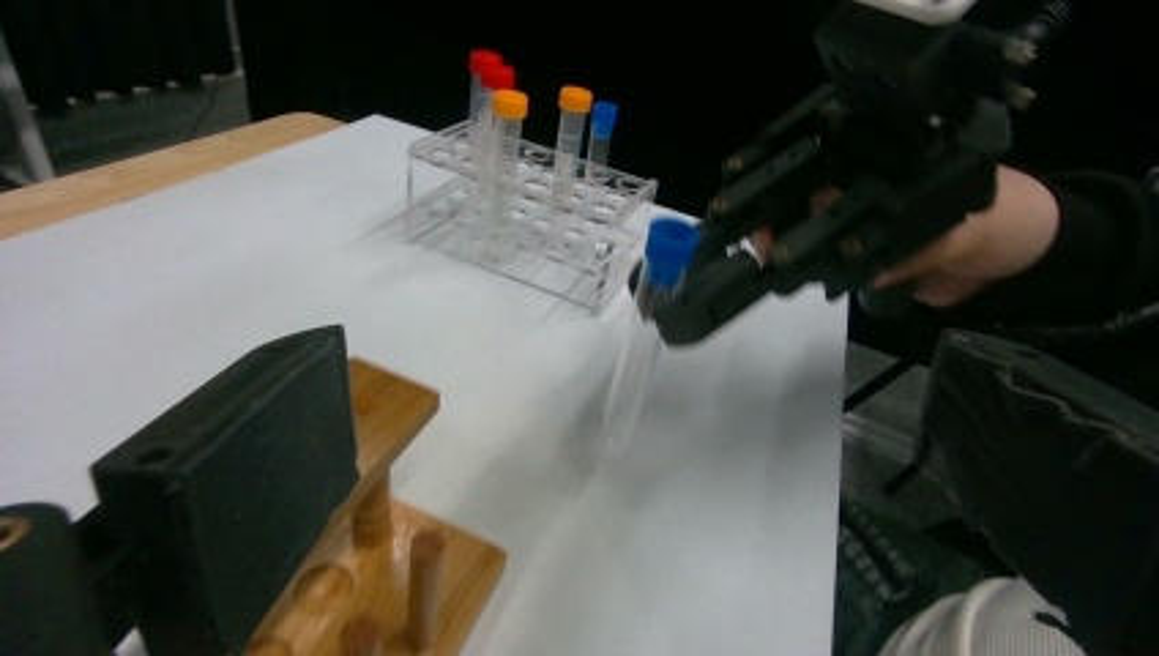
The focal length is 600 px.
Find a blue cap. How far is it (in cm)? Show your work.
Position in the image: (673, 239)
Endpoints: (672, 217), (672, 285)
Span in the image = 285 − 217 = 68 px
Actual span ≈ 2.3 cm
Depth = focal length × actual span ÷ span in the image = 600 × 2.3 ÷ 68 = 20.3 cm
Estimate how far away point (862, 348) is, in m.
1.500
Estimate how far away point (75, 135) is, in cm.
178.5
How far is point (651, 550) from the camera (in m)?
0.261
